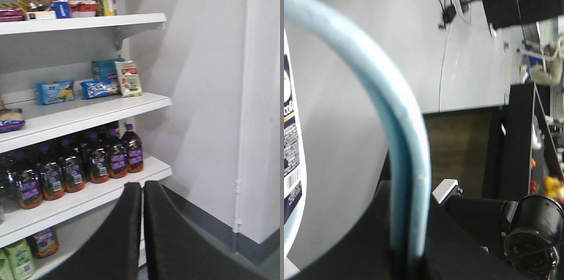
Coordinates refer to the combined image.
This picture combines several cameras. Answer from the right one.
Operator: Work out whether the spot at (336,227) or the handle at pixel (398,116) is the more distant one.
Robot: The spot at (336,227).
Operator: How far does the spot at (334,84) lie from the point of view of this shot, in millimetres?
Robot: Roughly 1307 mm.
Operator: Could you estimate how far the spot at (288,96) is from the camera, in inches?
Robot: Roughly 8.0 in.
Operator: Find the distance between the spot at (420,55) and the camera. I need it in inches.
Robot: Roughly 79.4 in.
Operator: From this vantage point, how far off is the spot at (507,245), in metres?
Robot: Roughly 0.426 m.
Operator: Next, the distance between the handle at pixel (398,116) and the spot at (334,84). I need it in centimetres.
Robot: Roughly 131.9 cm.
